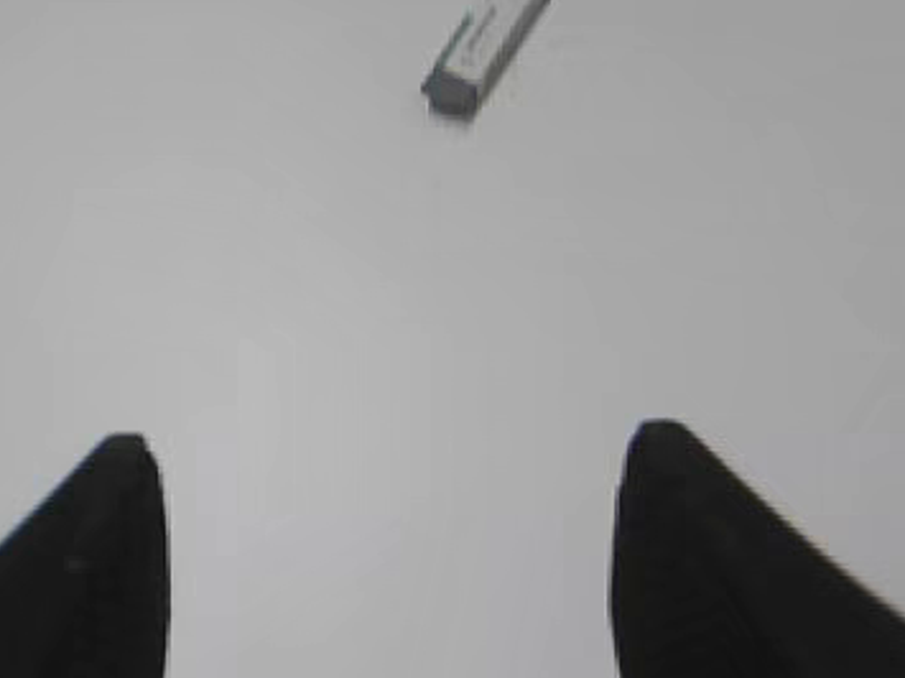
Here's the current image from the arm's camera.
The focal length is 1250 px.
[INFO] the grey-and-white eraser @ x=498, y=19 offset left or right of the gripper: Right: 4 cm.
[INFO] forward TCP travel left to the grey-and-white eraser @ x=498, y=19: 29 cm.
